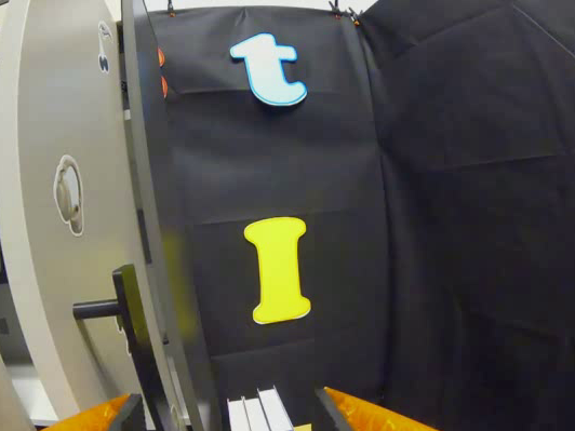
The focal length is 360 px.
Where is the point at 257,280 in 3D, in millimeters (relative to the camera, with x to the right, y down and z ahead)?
(-63, 162, 746)

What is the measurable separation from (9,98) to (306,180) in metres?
0.703

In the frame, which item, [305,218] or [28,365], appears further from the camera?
[305,218]

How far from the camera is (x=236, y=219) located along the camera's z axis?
0.734 metres

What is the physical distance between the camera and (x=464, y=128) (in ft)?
1.876

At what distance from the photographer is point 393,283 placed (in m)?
0.815

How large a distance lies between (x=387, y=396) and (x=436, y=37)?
3.274 ft

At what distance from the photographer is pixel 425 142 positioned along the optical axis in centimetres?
68.0

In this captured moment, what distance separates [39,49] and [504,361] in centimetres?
75.5

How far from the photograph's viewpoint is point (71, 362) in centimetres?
10.8

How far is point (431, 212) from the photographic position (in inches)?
27.15

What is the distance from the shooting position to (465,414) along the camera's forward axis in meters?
0.566

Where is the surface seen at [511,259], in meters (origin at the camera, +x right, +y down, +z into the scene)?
(0.392, 0.074, 0.501)

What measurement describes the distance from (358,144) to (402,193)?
0.561 ft

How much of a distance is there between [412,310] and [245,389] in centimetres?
45.2

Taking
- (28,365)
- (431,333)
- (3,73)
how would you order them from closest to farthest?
(3,73) → (28,365) → (431,333)

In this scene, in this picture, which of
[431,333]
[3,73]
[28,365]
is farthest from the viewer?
[431,333]

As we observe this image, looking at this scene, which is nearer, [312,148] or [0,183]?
[0,183]

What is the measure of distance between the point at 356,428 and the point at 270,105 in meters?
0.758

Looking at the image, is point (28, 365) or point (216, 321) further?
point (216, 321)

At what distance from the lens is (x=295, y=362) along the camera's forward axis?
770mm

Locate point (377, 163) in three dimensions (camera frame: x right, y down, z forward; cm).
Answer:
(22.6, -14.6, 82.8)

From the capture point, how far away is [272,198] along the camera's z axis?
75.9cm
